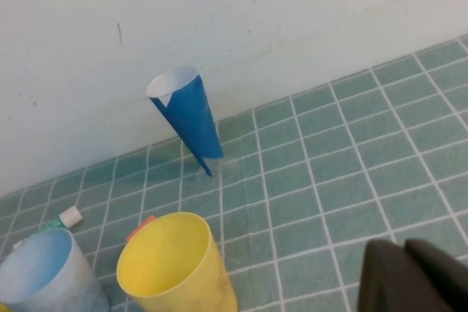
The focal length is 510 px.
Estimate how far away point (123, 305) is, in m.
0.464
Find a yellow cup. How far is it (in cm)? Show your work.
Pixel: (177, 272)
Opposite edges: (132, 297), (223, 263)
Apparent size = √((223 − 132)² + (297 − 263)²) = 97 px
Physical size ≈ 7.3 cm
Depth = focal length × physical size / apparent size = 510 × 7.3 / 97 = 38.4 cm
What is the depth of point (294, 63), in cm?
59.6
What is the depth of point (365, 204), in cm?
44.1
